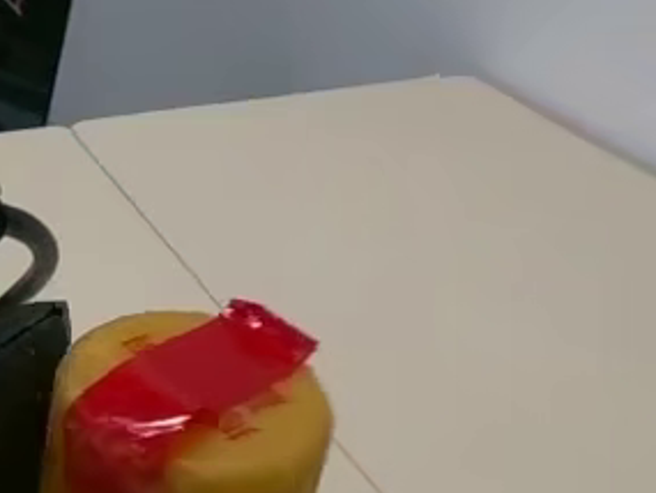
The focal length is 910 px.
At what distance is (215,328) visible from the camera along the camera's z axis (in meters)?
0.10

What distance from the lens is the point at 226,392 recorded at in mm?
87

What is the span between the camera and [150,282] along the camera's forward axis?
1.593ft

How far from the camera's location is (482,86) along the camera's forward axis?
78.9cm

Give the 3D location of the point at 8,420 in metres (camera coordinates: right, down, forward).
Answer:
(-0.028, 0.015, 0.077)

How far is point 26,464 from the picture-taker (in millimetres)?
80

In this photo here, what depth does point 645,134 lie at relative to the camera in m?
0.68

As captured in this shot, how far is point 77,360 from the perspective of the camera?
86 millimetres

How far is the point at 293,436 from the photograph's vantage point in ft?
0.28

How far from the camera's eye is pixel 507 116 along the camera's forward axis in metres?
0.74
